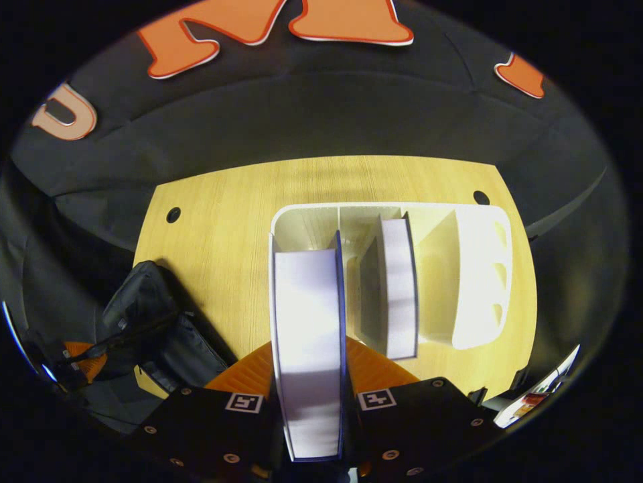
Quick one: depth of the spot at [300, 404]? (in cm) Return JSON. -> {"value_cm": 9.2}
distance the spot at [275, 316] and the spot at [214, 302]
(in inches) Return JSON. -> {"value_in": 15.3}
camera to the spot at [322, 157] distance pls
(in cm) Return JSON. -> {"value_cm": 52.3}
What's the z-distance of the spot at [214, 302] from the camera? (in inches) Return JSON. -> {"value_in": 16.7}
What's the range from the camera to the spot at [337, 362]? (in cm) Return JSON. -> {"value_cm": 10.5}
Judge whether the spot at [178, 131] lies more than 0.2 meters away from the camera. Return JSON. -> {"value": true}
